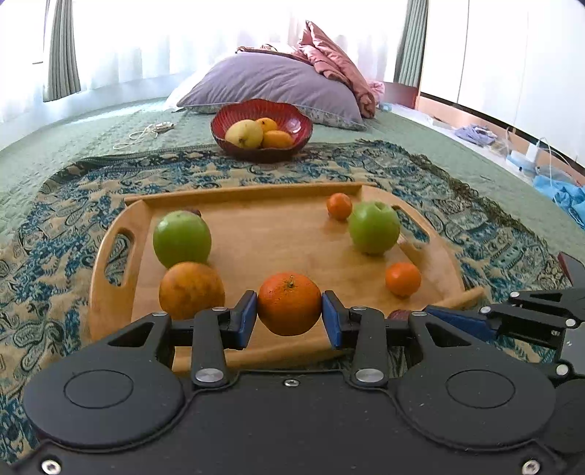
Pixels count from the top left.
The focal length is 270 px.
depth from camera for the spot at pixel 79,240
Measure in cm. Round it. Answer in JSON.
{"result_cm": 27}
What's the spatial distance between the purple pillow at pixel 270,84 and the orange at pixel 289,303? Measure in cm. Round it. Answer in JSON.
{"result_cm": 90}
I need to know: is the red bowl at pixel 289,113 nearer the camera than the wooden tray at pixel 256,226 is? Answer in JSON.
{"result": false}
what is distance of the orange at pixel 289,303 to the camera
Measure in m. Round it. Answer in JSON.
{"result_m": 0.14}
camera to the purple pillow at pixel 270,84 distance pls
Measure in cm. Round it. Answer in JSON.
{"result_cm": 85}
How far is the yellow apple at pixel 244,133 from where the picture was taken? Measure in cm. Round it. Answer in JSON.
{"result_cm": 49}
